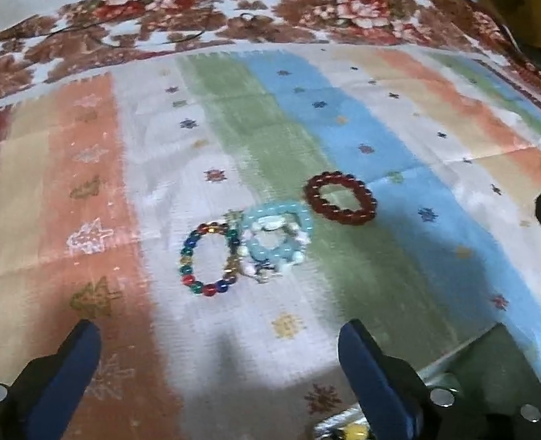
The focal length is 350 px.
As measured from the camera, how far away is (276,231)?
31.0 cm

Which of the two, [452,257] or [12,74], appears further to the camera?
[12,74]

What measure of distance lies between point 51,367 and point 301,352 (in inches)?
7.25

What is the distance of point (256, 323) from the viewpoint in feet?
0.80

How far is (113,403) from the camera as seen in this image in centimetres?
18.3

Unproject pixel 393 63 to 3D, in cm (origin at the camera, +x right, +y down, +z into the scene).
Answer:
(27.1, -33.2, 66.6)

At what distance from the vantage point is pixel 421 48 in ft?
2.63

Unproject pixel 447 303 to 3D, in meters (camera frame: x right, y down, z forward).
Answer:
(0.153, 0.069, 0.267)

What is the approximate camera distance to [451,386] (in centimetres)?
21.0

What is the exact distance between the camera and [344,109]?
1.588 ft

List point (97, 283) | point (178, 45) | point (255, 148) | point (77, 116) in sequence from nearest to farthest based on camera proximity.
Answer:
point (97, 283) < point (255, 148) < point (77, 116) < point (178, 45)

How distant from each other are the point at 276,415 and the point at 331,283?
115mm

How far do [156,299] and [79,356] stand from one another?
0.17 meters

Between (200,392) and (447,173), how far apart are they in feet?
1.22

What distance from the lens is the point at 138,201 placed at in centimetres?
32.0

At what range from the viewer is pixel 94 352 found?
0.307 ft

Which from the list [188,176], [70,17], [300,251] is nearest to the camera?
[300,251]

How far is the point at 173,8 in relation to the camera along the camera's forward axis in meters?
0.78

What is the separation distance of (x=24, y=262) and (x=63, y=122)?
0.25m

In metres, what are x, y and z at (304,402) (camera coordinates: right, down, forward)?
(0.025, 0.116, 0.204)

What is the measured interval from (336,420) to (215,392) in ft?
0.30

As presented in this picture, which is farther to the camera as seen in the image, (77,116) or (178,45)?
(178,45)

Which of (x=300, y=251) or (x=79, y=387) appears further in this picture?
(x=300, y=251)
